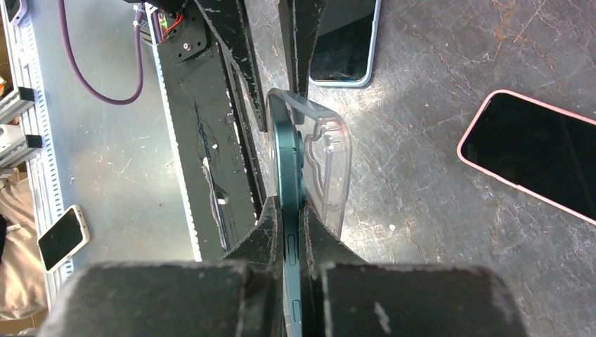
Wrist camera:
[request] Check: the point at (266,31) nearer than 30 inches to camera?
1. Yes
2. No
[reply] 1.
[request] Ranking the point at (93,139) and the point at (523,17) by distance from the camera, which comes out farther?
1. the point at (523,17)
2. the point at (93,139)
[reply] 2.
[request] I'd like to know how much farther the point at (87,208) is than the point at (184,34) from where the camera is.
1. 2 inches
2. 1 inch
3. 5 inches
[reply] 3.
